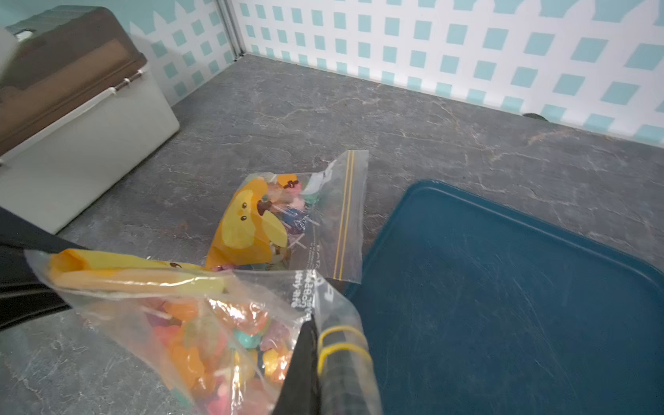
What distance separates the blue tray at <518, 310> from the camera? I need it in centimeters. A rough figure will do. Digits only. 29
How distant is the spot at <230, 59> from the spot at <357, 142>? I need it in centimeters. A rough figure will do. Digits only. 58
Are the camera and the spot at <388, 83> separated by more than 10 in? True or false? True
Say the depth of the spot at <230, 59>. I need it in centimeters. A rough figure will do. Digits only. 79
